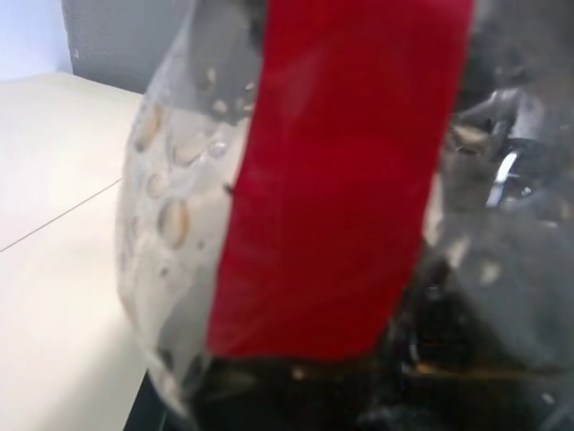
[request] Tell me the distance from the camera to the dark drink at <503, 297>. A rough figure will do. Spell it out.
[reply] Seven centimetres
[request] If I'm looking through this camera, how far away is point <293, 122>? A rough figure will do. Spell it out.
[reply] Nine centimetres
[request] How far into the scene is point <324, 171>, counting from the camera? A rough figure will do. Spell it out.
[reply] Nine centimetres
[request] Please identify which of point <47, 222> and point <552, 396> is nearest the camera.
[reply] Point <552, 396>
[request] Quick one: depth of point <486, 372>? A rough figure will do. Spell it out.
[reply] Seven centimetres
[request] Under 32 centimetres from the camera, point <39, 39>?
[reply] No
